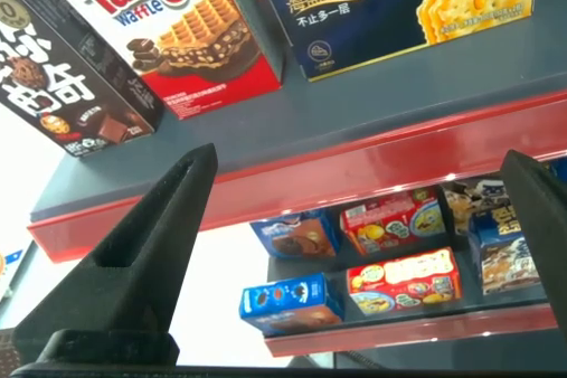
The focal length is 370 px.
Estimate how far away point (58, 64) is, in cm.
23.8
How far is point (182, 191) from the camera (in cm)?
10.1
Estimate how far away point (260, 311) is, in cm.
53.4
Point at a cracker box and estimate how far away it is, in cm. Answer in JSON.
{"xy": [408, 282], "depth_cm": 48.1}
